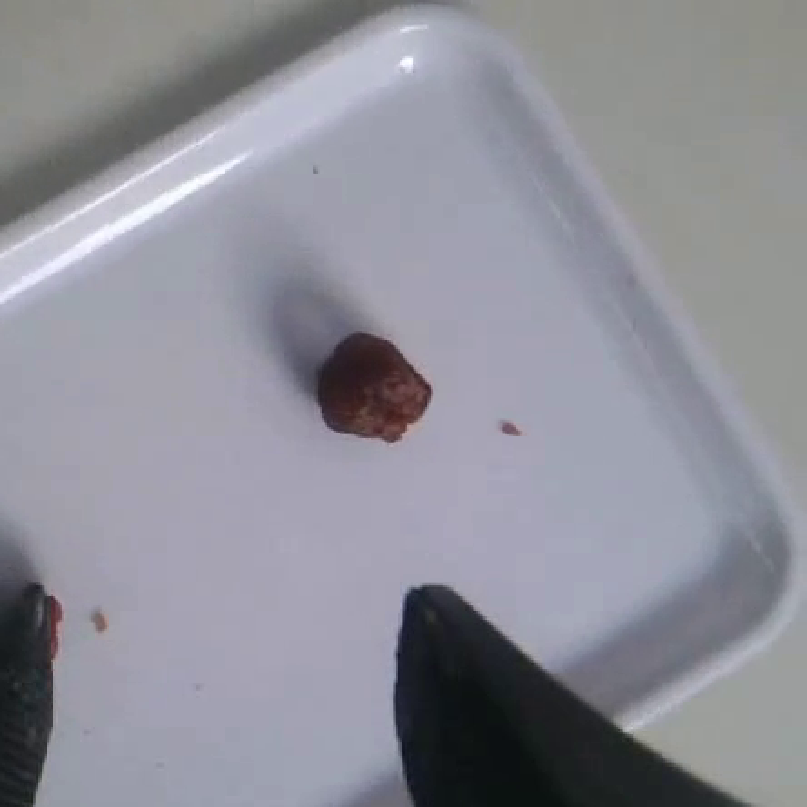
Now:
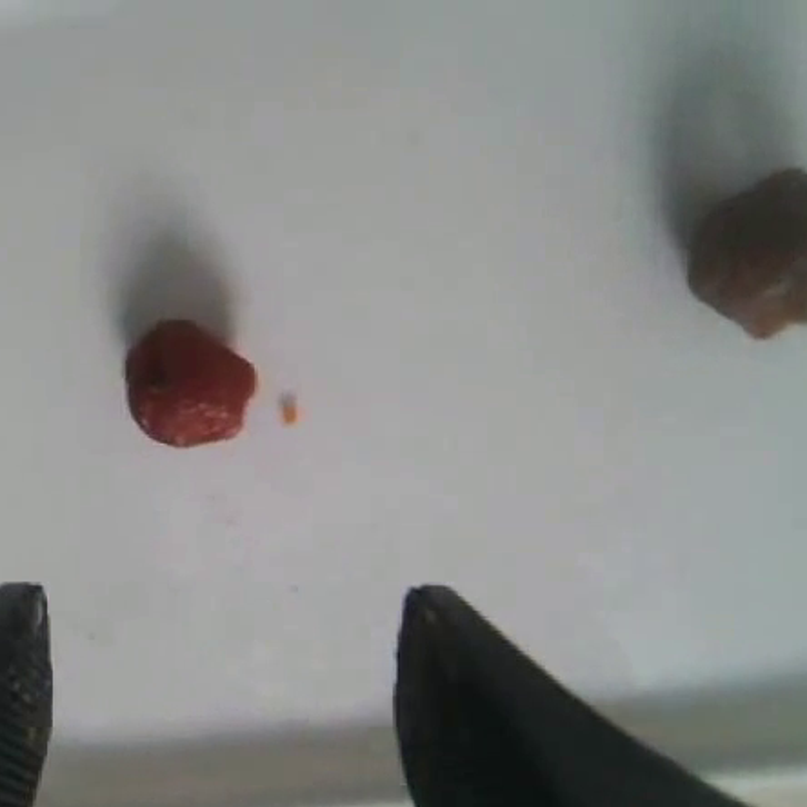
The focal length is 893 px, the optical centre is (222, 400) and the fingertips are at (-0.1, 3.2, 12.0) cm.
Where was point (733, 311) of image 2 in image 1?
[357, 431]
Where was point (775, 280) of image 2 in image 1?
[363, 404]
